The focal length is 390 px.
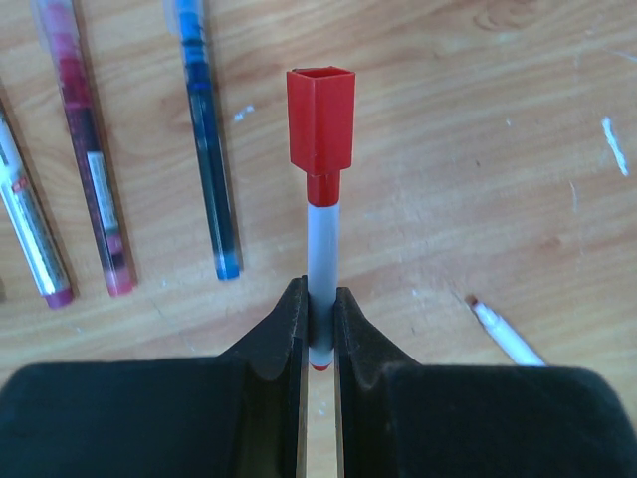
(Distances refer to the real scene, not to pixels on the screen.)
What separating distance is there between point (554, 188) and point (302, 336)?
0.13 meters

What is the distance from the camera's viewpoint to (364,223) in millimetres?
167

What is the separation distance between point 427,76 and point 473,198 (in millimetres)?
54

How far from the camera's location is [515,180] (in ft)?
0.54

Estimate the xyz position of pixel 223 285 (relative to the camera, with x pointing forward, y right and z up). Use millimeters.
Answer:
(171, -45, -19)

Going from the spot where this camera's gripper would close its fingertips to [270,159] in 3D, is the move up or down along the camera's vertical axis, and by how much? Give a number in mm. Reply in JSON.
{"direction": "up", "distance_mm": 53}

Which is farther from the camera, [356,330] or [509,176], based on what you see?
[509,176]

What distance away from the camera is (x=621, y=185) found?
0.17m

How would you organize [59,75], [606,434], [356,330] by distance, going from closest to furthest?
[606,434] → [356,330] → [59,75]

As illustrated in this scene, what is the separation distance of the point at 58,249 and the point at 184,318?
0.06m

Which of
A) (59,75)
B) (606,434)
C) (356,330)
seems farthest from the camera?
(59,75)

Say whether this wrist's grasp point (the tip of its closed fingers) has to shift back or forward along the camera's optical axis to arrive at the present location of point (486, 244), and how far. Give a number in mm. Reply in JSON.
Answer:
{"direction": "forward", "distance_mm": 21}

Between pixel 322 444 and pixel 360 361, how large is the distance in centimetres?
13.7

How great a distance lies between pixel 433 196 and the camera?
0.541ft

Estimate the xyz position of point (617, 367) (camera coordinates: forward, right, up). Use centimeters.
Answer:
(18.4, 14.0, -6.0)

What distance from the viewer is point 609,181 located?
0.17 meters

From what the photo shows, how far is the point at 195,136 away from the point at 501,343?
0.517ft

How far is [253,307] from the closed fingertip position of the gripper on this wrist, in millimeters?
41

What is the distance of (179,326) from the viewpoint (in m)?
0.17

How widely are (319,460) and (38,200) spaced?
6.89 inches

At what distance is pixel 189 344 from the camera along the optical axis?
17.6 centimetres

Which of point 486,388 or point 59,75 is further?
point 59,75

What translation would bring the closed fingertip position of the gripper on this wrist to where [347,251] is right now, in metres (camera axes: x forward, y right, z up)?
(0.020, 0.011, 0.015)

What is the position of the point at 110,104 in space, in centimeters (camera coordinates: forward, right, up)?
(15.4, -8.6, 5.5)

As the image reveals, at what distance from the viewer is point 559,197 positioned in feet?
0.55

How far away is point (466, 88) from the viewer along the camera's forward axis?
0.16 metres

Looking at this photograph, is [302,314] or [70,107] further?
[70,107]
